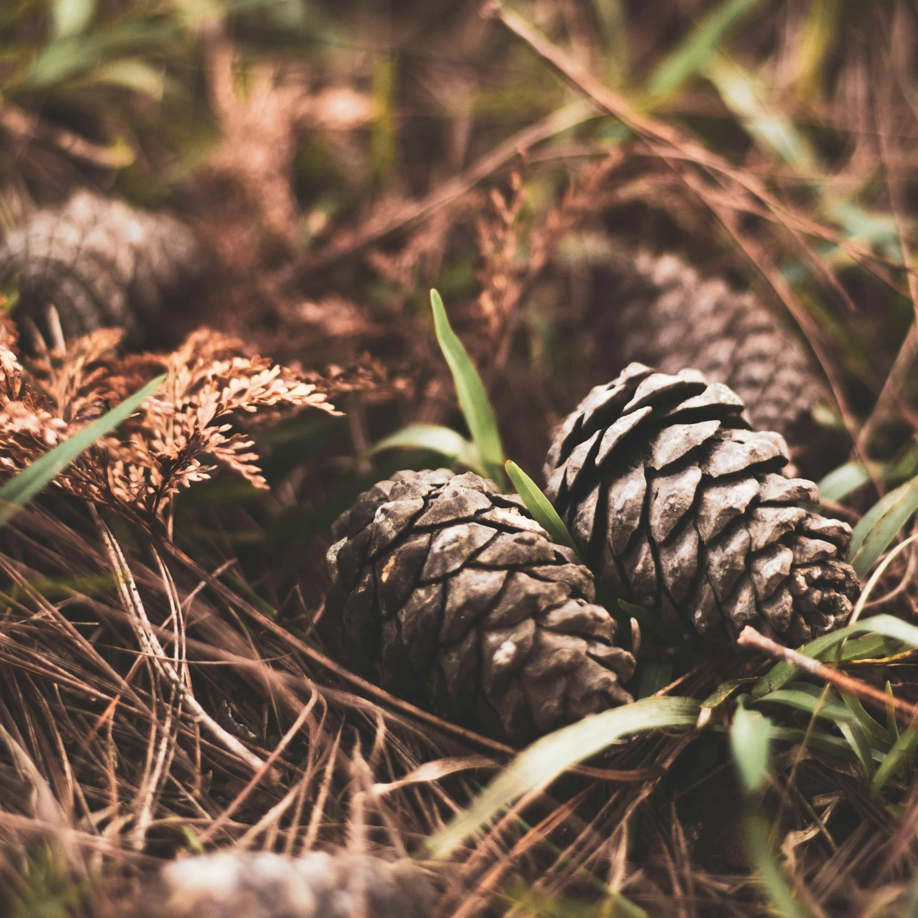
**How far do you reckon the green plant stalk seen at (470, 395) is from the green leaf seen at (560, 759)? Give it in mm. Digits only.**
77

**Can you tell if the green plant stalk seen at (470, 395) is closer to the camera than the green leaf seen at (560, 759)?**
No.

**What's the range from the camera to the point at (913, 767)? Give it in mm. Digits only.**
212

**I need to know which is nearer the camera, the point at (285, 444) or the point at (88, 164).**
point at (285, 444)

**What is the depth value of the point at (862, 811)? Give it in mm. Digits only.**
209

